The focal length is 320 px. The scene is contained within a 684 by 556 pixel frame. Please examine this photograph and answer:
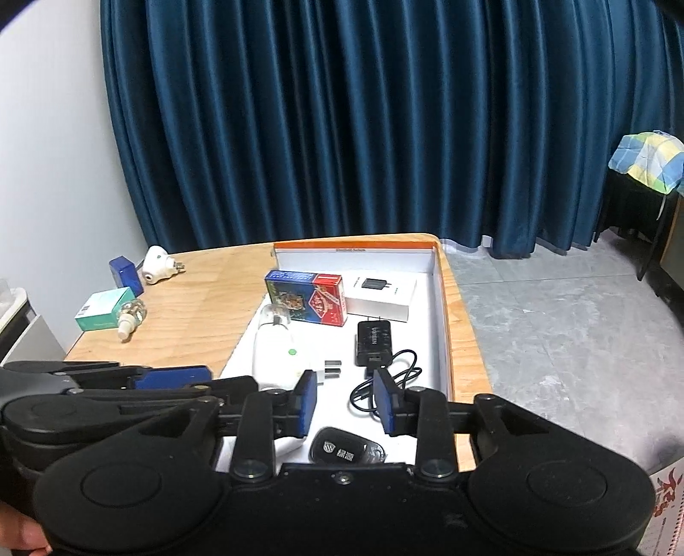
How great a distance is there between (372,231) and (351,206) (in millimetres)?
113

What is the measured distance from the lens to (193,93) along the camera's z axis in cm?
79.9

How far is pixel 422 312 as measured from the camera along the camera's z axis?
1.193ft

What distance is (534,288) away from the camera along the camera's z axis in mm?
918

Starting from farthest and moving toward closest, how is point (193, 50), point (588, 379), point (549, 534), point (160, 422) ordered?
point (193, 50) → point (588, 379) → point (160, 422) → point (549, 534)

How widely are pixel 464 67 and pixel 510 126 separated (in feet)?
0.811

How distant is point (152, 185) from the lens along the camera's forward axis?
897 millimetres

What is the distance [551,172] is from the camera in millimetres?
913

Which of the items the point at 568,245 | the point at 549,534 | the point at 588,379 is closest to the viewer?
the point at 549,534

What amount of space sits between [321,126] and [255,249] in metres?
0.547

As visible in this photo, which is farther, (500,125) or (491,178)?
(491,178)

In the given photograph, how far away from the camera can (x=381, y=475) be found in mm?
54

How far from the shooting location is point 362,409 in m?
0.265

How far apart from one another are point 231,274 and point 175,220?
2.461 ft

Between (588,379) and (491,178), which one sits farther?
(491,178)

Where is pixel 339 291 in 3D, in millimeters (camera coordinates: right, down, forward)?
(-9, -9, 331)

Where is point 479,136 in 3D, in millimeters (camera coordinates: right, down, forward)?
(438, -540, 882)

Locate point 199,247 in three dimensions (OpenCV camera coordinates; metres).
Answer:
(-0.549, -0.192, 1.067)

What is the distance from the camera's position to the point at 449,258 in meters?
1.114

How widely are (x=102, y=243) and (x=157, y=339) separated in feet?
2.945

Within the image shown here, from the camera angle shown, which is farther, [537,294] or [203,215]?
[203,215]

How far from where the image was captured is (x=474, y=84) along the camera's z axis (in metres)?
0.785

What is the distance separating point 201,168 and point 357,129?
1.808 feet
